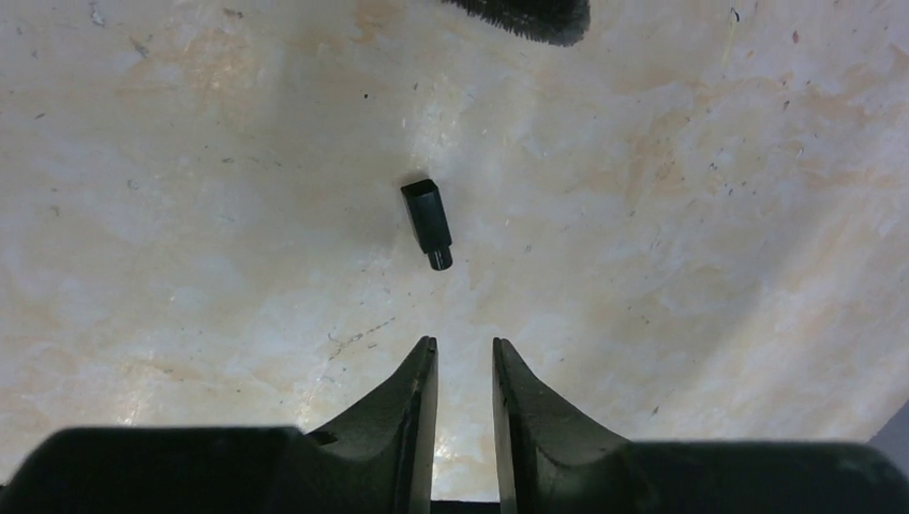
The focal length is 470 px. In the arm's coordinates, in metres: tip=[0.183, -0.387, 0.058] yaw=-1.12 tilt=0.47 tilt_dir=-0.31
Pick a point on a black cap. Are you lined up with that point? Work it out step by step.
Black cap: pixel (428, 223)
Going straight down, the gripper lands at: (429, 259)
Gap right in the image ≈ -0.001 m
Gap up in the image ≈ 0.017 m
Image right, in the arm's axes = (cos(yaw), sin(yaw)) = (cos(-1.12), sin(-1.12)) = (0.436, -0.900)
Image up, in the arm's axes = (-sin(yaw), cos(yaw)) = (0.900, 0.436)
Move = gap right · image right + gap up · image up = -0.001 · (0.436, -0.900) + 0.017 · (0.900, 0.436) = (0.015, 0.008) m
New position = tip + move = (0.183, -0.387) + (0.015, 0.008) = (0.198, -0.379) m
Length of the move = √(0.015² + 0.008²) = 0.017 m
Lined up (within 0.02 m)? 0.017 < 0.02, so yes
